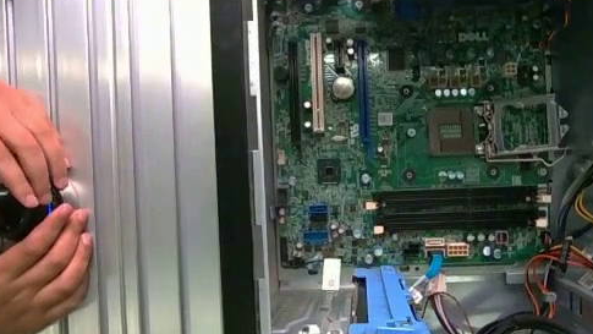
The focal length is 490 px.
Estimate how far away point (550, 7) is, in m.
0.420
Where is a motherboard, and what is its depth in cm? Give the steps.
Pixel: (418, 129)
Edges: (274, 132), (563, 129)
Size in pixels = √((563 - 274)² + (132 - 129)²) = 289 px
Real size ≈ 24.8 cm
Distance from the camera = focal length · real size / size in pixels = 490 · 24.8 / 289 = 42.0 cm
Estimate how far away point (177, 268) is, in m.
0.459
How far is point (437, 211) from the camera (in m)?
0.428
